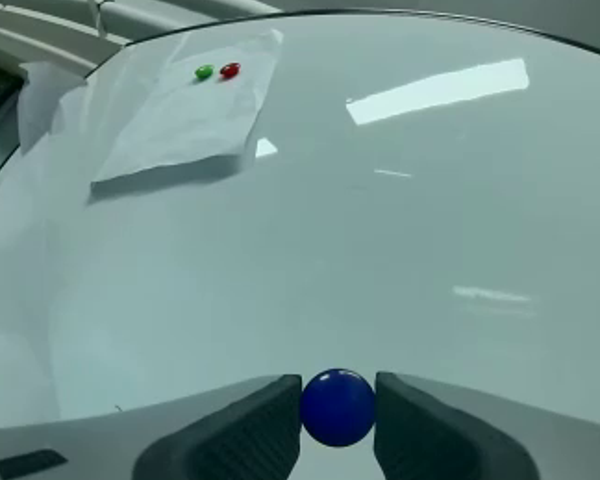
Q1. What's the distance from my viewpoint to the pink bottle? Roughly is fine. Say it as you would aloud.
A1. pink bottle not visible

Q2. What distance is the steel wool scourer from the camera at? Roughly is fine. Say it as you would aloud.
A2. not in view

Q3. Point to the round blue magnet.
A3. (339, 410)

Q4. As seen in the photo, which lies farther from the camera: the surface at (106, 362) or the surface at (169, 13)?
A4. the surface at (169, 13)

